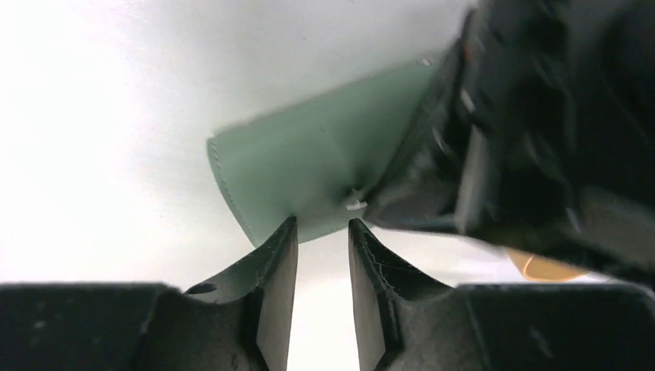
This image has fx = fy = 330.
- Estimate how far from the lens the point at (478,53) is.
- It's 0.066 m away.
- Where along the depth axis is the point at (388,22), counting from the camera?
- It's 0.118 m away.
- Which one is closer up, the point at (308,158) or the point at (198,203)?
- the point at (308,158)
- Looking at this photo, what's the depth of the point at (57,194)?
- Looks like 0.128 m.
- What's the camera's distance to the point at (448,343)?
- 0.037 m.
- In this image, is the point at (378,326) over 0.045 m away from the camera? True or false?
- True.
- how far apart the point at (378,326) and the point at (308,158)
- Just about 0.080 m.
